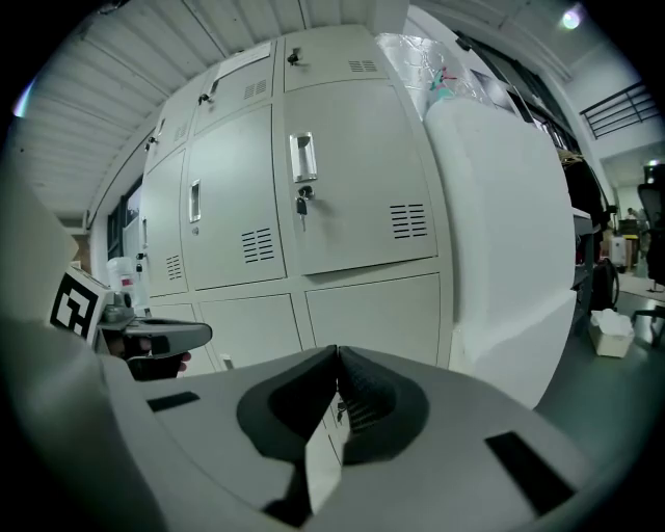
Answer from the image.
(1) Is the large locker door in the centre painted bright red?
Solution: No, the locker door is pale grey.
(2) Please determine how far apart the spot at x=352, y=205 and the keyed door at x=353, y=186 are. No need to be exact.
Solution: 4 cm.
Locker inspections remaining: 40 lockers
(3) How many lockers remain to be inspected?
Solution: 40 lockers
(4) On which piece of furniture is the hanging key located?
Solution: On the metal locker
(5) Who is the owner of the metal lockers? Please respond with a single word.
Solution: Unknown
